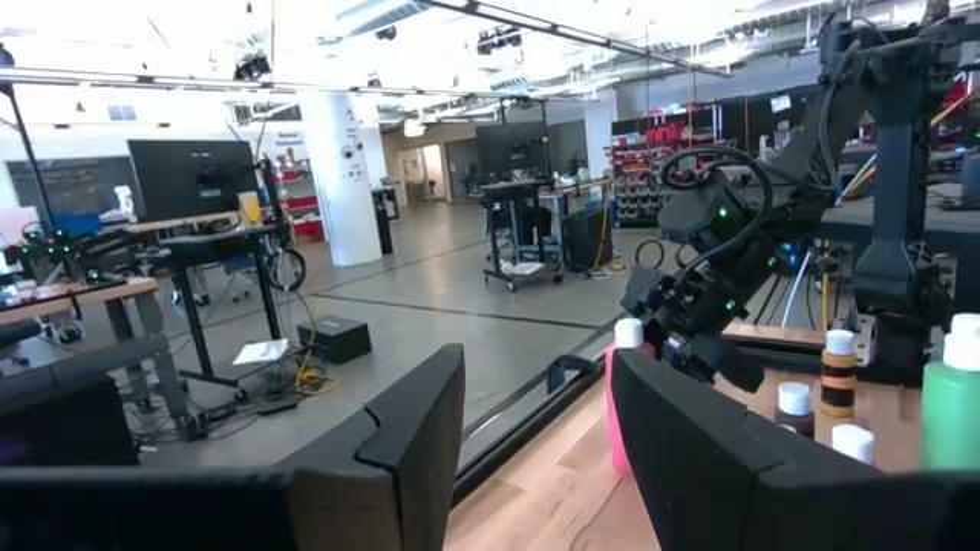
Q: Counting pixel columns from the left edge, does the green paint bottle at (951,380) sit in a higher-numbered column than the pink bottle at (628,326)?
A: yes
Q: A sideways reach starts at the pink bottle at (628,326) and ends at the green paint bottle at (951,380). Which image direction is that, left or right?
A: right
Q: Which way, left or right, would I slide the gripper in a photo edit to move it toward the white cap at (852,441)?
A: right
